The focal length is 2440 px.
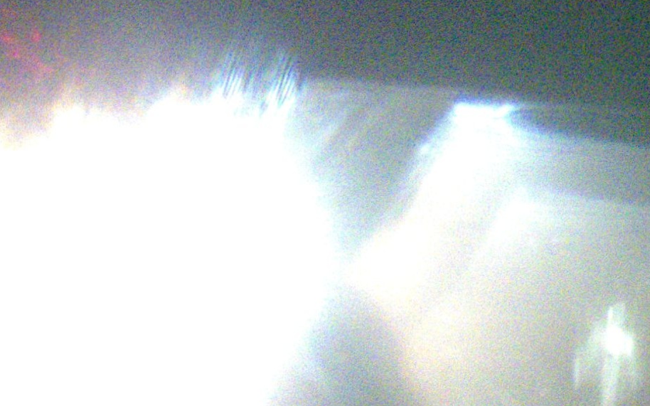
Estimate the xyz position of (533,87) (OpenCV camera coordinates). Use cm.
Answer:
(551, -301, 6425)

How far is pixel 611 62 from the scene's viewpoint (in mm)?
49271

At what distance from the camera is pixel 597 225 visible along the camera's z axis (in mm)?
47619

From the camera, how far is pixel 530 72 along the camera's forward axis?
58.2m

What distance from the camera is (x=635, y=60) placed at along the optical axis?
48472mm

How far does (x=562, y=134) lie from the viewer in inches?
2218

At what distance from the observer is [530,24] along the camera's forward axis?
2186 inches

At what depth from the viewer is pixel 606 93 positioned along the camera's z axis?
5549 cm

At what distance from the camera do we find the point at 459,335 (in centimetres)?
3782

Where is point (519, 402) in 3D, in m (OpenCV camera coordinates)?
(1.91, 1.94, 23.86)

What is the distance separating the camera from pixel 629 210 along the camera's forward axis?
46.6 m
